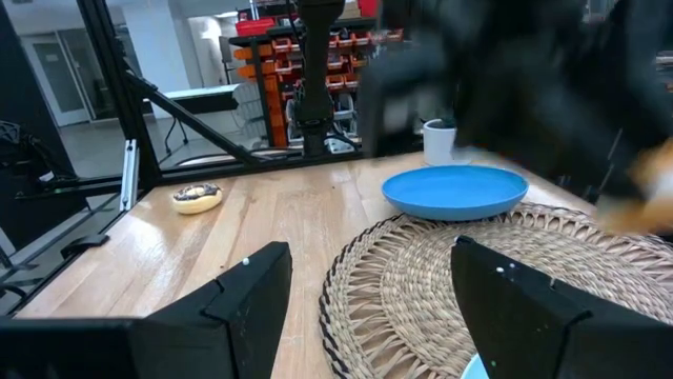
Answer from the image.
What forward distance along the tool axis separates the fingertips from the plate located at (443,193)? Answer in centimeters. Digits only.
38.8

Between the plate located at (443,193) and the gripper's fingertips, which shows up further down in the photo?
the gripper's fingertips

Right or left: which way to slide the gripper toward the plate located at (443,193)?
right

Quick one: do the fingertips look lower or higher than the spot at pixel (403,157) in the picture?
lower

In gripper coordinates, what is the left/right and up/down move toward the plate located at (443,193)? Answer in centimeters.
right by 14.7 / down by 12.8

